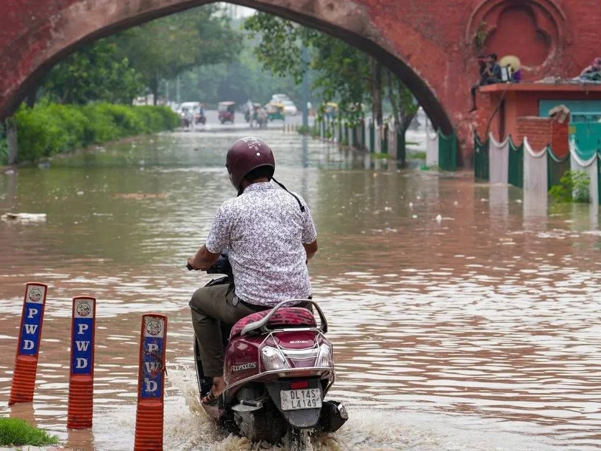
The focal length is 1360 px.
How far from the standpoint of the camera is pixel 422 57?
36.7 metres

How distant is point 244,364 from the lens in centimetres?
644

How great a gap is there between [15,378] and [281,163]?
101 ft

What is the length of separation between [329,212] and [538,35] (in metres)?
17.7

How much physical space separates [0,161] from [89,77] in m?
16.3

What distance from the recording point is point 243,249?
6838 millimetres

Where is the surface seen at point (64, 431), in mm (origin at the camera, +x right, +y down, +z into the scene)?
(-1249, 1090, 7160)

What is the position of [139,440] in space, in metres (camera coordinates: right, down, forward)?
(-0.78, 1.04, 6.59)

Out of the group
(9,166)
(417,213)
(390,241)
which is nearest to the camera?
(390,241)

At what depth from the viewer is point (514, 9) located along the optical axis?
3720 cm

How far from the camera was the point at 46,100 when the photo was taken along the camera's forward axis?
50448mm

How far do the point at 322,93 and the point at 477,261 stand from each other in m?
31.3

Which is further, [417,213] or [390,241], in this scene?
[417,213]

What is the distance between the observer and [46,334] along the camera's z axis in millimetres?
10279

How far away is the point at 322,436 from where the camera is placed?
261 inches

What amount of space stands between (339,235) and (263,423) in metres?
11.5

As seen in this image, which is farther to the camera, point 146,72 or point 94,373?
point 146,72

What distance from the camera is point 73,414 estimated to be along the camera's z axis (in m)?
7.18

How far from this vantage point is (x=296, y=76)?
44.4 metres

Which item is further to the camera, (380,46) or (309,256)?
(380,46)

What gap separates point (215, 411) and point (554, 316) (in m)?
4.88

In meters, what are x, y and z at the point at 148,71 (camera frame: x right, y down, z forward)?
(-7.92, -7.99, 70.37)

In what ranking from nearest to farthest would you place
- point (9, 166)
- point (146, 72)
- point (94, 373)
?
point (94, 373), point (9, 166), point (146, 72)
